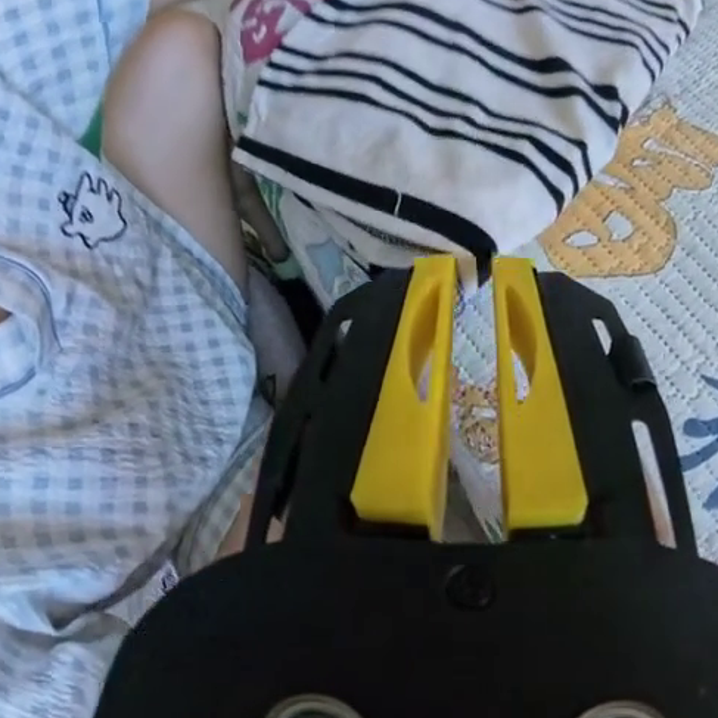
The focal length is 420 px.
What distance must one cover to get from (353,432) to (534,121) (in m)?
0.220

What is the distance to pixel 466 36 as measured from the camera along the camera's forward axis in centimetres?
22.5

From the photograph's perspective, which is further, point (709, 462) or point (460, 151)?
point (460, 151)

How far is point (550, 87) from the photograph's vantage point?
0.661 ft

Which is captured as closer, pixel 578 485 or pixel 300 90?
pixel 578 485

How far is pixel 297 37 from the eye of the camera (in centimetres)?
27.3

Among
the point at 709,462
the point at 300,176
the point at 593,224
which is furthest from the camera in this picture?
the point at 300,176

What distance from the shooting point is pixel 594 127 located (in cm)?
18.9

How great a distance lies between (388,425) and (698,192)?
24.5 cm

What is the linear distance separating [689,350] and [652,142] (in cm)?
13.9

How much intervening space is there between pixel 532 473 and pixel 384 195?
7.90 inches

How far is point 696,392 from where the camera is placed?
0.166 metres

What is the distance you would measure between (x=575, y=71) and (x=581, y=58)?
0.052ft

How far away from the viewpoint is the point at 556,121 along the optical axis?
0.197 metres

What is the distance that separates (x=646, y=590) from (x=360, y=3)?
0.379 meters

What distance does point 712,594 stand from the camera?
1.53 inches

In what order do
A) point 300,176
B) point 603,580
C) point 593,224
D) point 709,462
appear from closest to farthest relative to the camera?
1. point 603,580
2. point 709,462
3. point 593,224
4. point 300,176

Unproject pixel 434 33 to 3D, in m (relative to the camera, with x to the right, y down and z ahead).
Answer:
(0.041, -0.228, 0.232)

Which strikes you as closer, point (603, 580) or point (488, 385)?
point (603, 580)

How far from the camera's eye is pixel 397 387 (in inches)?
3.25

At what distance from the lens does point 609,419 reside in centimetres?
6.7

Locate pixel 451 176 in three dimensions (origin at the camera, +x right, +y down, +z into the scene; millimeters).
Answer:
(49, -101, 212)

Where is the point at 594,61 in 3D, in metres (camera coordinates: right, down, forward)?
(0.148, -0.194, 0.194)
